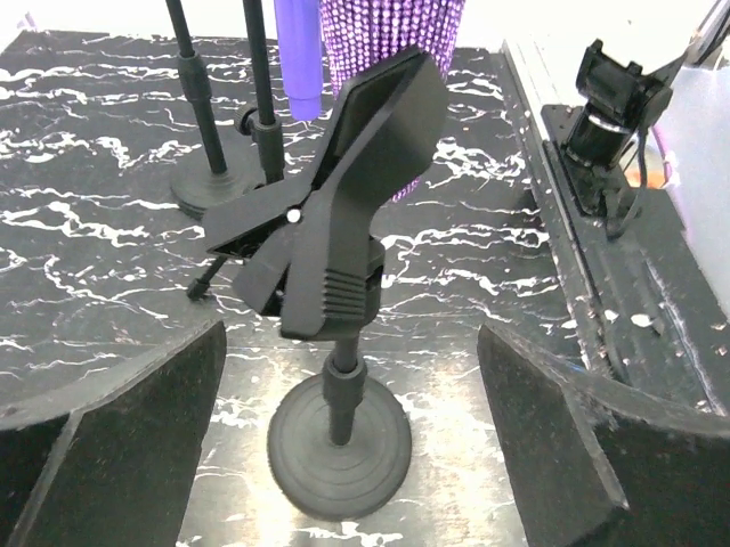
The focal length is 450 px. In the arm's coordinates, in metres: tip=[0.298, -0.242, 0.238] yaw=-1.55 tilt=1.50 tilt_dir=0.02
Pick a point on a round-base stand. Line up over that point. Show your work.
Round-base stand: at (335, 483)
Where the gripper would land: (351, 331)
Offset right in the picture ≈ -0.006 m
Offset up in the picture ≈ -0.005 m
Picture right, in the arm's axes = (cos(yaw), sin(yaw)) = (cos(-1.55), sin(-1.55)) = (0.021, -1.000)
Picture up, in the arm's axes = (-sin(yaw), cos(yaw)) = (1.000, 0.021)
Move = offset right × picture right + offset up × picture up = -0.006 × (0.021, -1.000) + (-0.005) × (1.000, 0.021) = (-0.005, 0.006) m
Goal = tip + move = (0.298, -0.242) + (-0.005, 0.006) = (0.293, -0.236) m
Distance to move = √((-0.005)² + 0.006²) = 0.008 m
Lined up already (within 0.02 m)? 0.008 < 0.02, so yes
